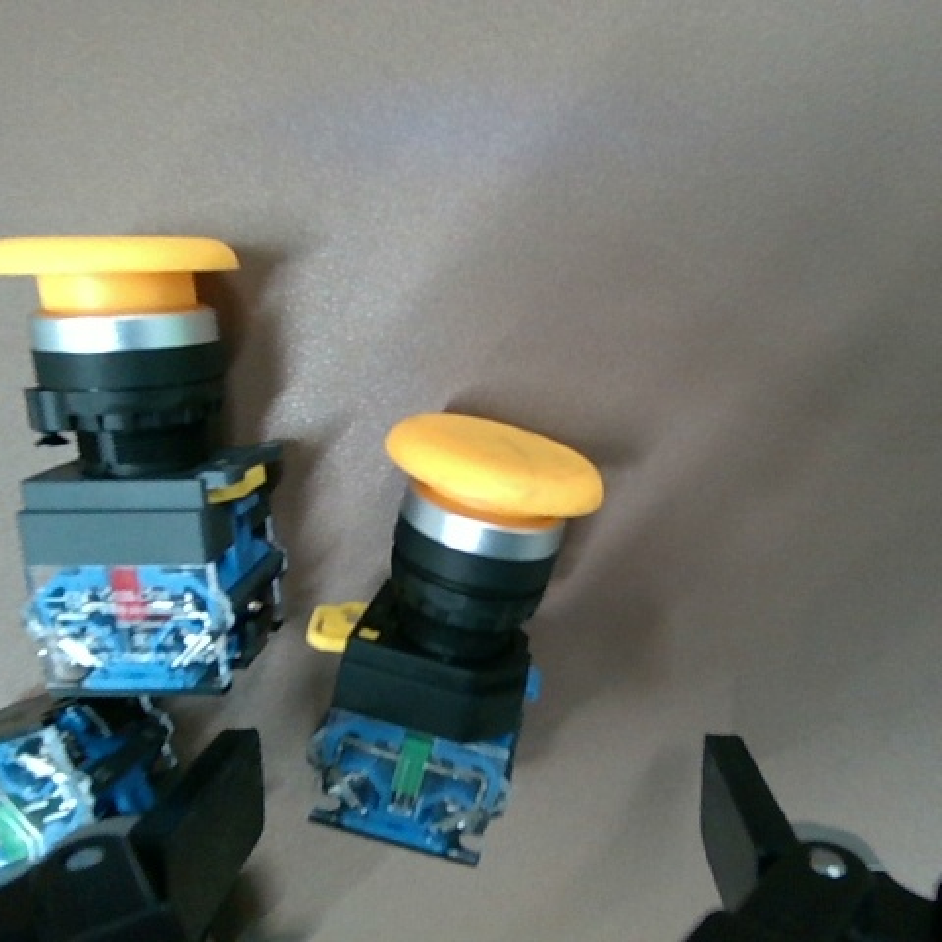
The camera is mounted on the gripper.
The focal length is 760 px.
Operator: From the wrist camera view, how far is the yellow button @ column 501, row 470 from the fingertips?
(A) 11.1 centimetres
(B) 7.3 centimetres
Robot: (B)
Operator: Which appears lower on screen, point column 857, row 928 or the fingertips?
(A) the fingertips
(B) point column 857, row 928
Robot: (B)
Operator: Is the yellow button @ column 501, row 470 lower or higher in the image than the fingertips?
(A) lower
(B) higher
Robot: (B)
